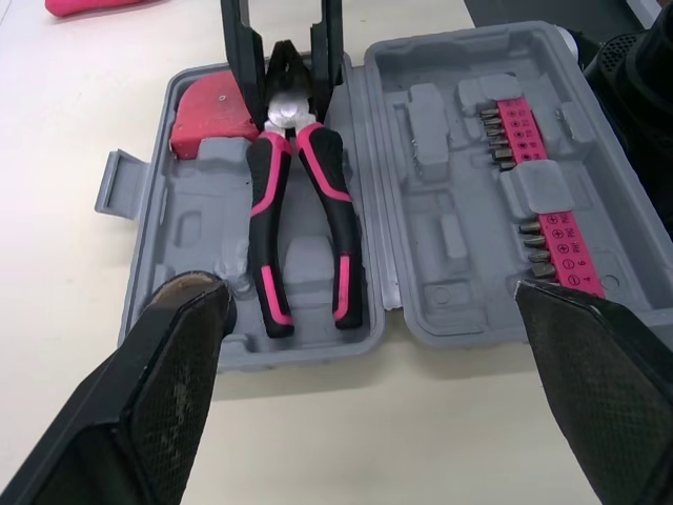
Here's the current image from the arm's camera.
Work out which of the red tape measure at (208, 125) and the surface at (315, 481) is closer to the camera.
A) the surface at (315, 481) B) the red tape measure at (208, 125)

A

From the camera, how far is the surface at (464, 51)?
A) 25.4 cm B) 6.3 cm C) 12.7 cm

A

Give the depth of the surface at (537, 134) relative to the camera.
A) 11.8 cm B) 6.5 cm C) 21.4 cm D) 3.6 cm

C

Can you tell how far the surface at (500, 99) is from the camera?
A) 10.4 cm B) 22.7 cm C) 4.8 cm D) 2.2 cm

B

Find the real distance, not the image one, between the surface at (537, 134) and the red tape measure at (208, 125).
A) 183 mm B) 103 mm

A

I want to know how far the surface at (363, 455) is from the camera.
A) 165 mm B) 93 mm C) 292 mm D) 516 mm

A

